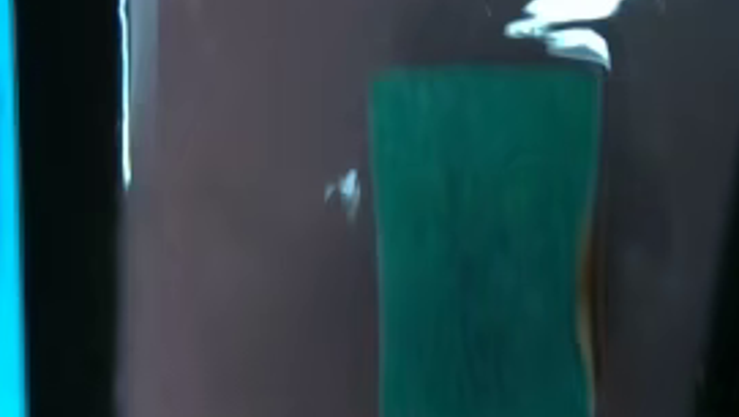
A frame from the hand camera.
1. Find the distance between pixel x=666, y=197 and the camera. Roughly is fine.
0.23 metres or so.
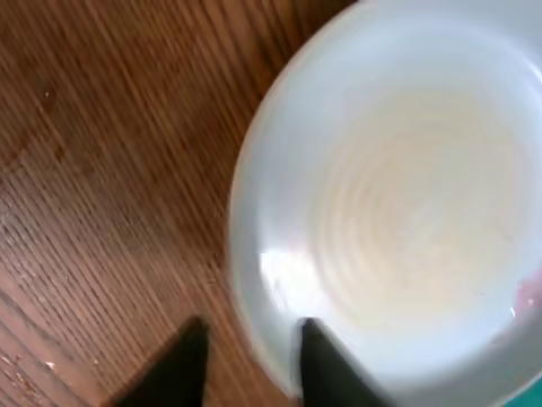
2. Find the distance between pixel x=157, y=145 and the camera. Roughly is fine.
0.15 metres or so.
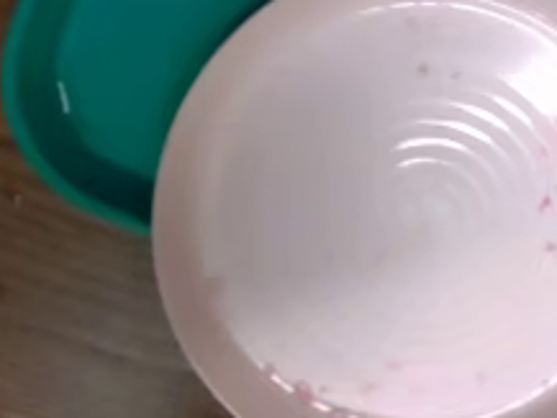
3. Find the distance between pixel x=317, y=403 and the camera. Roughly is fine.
0.31 metres or so.
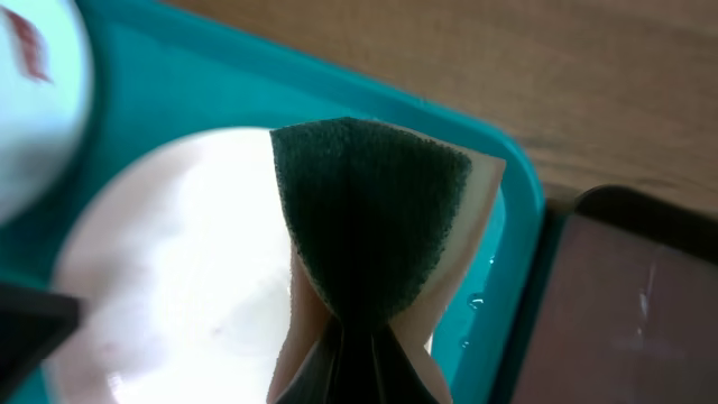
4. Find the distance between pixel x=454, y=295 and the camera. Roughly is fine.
0.20 metres or so.
